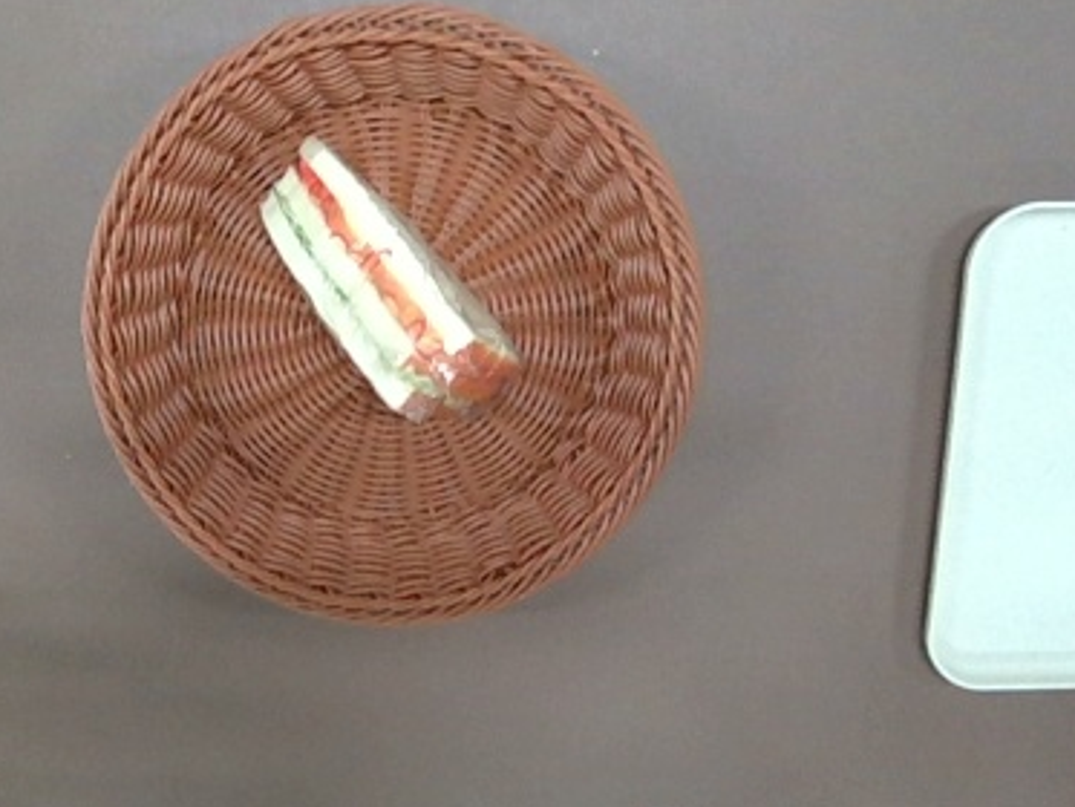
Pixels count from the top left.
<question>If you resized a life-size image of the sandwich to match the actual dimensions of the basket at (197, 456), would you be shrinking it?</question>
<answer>No.</answer>
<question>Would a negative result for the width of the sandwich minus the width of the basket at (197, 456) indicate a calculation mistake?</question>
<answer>No.</answer>
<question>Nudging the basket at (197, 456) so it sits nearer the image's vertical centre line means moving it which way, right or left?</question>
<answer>Right.</answer>
